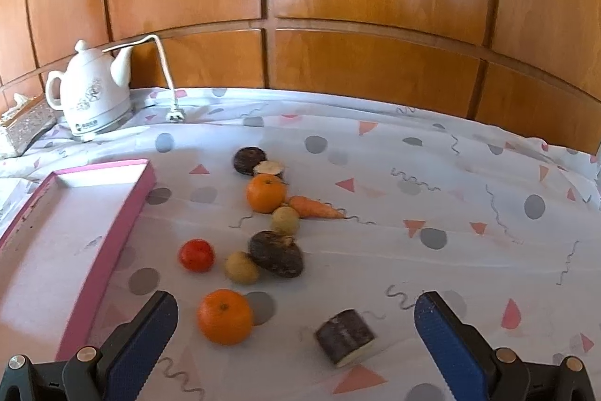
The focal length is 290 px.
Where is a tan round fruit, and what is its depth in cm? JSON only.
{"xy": [240, 268], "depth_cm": 22.7}
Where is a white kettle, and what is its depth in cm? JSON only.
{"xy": [94, 86], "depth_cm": 41.3}
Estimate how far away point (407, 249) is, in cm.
26.8
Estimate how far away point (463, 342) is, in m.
0.07
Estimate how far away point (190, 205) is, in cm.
30.9
